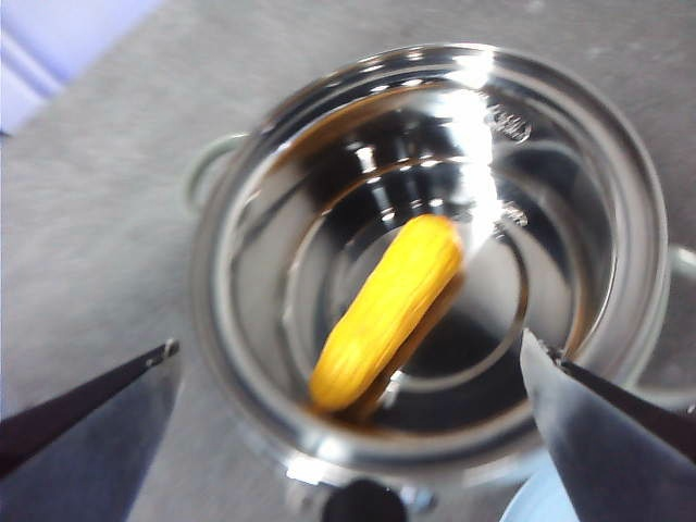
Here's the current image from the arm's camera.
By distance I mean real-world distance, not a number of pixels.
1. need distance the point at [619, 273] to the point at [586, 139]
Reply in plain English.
The Euclidean distance from the point at [619, 273] to the point at [586, 139] measures 71 millimeters.
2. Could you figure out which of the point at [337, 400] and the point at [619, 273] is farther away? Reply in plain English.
For the point at [337, 400] versus the point at [619, 273], the deeper object is the point at [337, 400].
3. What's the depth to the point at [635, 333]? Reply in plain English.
The distance between the camera and the point at [635, 333] comes out to 196 millimeters.
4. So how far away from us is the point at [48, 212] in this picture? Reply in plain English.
The estimated depth of the point at [48, 212] from the camera is 510 millimeters.
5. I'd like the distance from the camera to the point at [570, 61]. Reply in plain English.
The distance between the lens and the point at [570, 61] is 416 millimeters.
